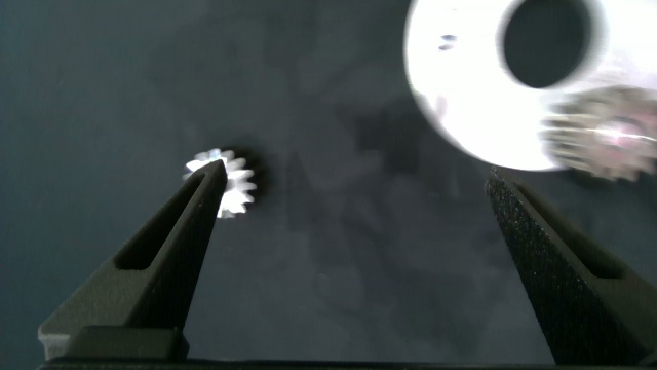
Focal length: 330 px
Q1. How far from the camera would you say the surface at 111,65 is? Tell me briefly.
A1. Roughly 0.217 m.

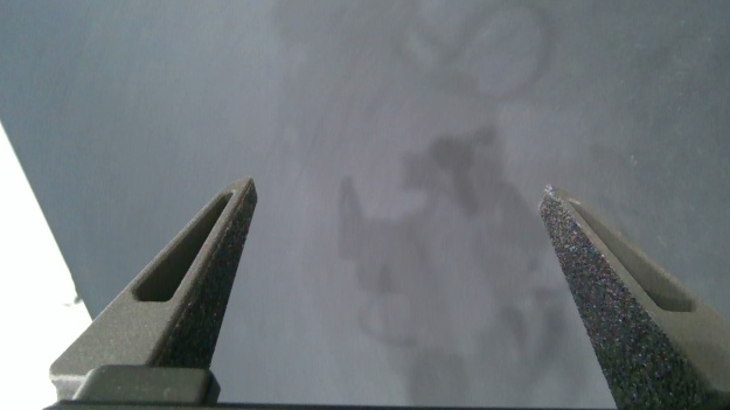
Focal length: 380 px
Q2. How far from the camera would you say the surface at 261,292 is? Tell me briefly.
A2. Roughly 0.277 m.

